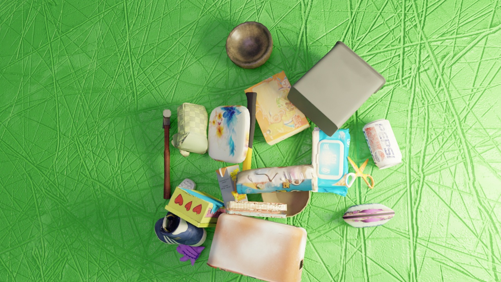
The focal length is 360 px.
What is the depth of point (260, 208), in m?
1.01
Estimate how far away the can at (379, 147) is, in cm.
106.2
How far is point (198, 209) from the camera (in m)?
1.05
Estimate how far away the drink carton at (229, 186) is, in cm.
111.2
